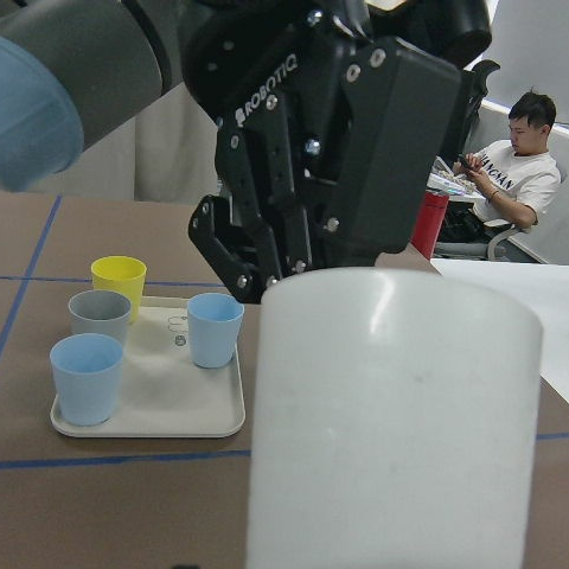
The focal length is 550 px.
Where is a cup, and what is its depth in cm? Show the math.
Pixel: (85, 360)
Edges: (86, 333), (86, 424)
Size in pixels = 424 − 333 = 91 px
Real size ≈ 10.3 cm
Distance = focal length × real size ÷ size in pixels = 550 × 10.3 ÷ 91 = 62.3 cm
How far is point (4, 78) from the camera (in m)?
0.276
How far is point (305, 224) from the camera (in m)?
0.211
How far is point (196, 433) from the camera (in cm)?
63.7
